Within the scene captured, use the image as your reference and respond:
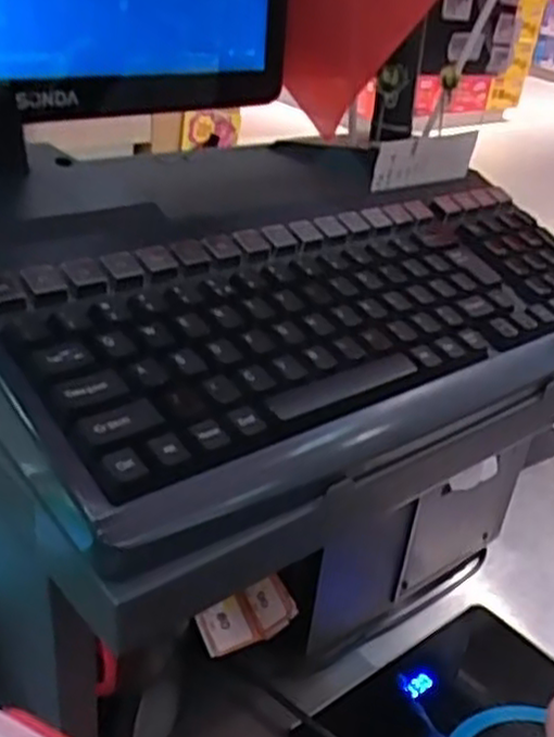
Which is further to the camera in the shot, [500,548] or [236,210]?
[500,548]

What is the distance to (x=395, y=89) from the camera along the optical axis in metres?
0.503

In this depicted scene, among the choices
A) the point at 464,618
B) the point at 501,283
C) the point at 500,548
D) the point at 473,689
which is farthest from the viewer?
the point at 500,548

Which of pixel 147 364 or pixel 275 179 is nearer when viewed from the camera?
pixel 147 364

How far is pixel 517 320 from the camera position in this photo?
0.449 metres

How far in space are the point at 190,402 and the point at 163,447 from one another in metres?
0.028

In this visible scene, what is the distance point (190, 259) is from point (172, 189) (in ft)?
0.243

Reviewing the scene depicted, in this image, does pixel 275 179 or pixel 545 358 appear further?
pixel 275 179

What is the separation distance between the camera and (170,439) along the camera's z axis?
31.2 cm

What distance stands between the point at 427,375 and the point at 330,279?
7.3 centimetres

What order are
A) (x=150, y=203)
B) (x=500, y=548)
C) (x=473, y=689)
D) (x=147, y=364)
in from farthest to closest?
(x=500, y=548), (x=473, y=689), (x=150, y=203), (x=147, y=364)

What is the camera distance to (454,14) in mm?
567

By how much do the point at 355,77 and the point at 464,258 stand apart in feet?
0.440

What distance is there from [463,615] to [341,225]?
313 millimetres

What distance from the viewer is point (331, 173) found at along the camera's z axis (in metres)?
0.520

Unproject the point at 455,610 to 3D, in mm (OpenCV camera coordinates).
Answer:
(138, 187, 594)

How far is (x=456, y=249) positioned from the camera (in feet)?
1.593

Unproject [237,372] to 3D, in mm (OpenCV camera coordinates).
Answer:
(-17, 2, 348)

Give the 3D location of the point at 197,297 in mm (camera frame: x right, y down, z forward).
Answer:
(-37, -32, 375)

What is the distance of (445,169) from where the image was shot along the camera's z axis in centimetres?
55.2

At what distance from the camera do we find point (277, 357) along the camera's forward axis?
365 mm

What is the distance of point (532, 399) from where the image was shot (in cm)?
44.3

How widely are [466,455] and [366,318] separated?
90 millimetres
